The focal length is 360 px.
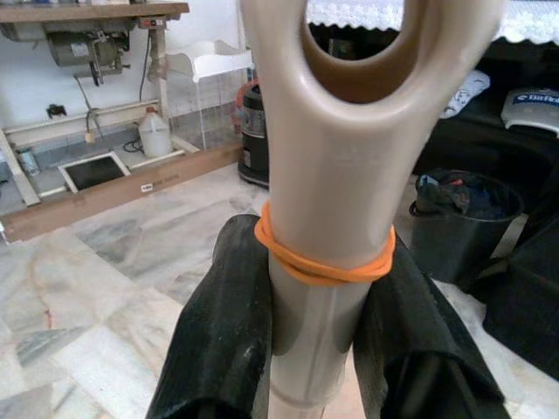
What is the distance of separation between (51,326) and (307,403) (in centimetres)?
114.1

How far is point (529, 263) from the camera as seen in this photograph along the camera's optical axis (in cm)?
85.5

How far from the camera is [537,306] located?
834mm

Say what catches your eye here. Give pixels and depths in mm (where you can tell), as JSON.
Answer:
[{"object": "orange rubber band", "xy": [322, 267]}, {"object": "broom handle", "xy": [337, 175], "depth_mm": 66}]

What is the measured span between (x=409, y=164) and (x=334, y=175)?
1.5cm

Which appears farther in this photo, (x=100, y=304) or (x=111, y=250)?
(x=111, y=250)

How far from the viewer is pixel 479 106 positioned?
108.3cm

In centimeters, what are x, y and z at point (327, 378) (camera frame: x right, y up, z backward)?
(1.1, -4.4, -9.0)

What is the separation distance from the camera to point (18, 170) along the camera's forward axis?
1.516 m

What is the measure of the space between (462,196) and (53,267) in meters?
1.309

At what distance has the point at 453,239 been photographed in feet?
3.284

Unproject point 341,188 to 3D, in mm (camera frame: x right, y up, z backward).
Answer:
(11, 3, -66)

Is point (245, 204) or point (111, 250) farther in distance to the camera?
point (245, 204)

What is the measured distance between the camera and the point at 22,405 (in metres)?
0.820

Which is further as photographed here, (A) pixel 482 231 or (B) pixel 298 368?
(A) pixel 482 231

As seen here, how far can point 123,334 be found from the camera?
0.965 m

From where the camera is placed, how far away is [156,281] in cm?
112.5

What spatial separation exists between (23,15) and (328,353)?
1514 mm
